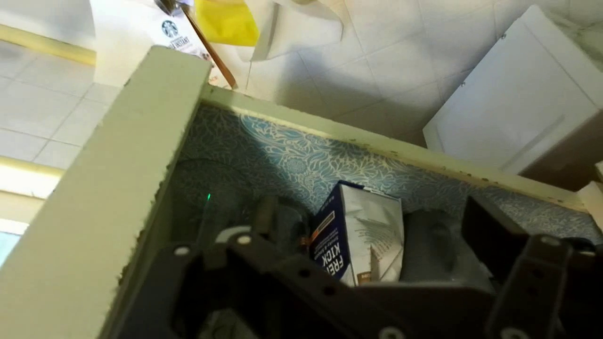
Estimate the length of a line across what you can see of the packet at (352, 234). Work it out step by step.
Physical size: about 9.5 cm
Endpoints: (312, 224), (403, 247)
Apparent size = sqrt((403 - 312)^2 + (247 - 224)^2) = 94 px
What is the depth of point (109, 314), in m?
0.142
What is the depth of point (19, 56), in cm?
62.0
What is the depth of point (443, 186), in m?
0.342
